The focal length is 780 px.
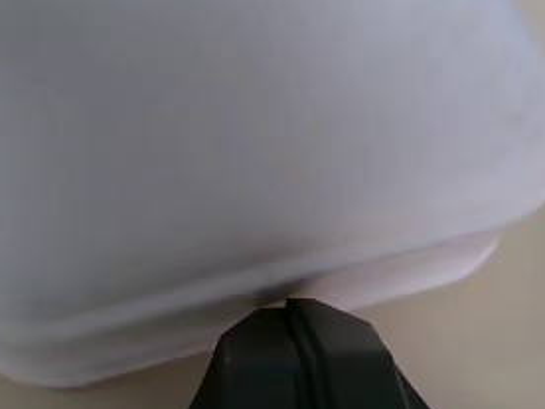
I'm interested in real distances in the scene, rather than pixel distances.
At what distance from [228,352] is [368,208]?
26mm

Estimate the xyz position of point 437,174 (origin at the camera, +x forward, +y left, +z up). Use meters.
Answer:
(0.092, -0.019, 0.003)

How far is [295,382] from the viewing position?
70 mm

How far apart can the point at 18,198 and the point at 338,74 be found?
0.128 feet

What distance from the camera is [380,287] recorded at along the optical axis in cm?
9.6

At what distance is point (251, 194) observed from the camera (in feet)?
0.277

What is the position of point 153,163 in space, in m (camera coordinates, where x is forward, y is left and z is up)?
(0.083, 0.013, 0.004)

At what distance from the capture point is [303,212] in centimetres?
8.6

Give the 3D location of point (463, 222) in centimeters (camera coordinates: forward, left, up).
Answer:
(9.3, -2.2, -0.2)

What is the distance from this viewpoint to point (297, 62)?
0.301 ft

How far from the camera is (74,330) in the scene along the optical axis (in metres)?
0.081

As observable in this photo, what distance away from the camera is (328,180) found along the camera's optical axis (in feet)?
0.288

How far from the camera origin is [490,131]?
9.4 cm

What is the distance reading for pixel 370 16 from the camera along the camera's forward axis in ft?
0.317
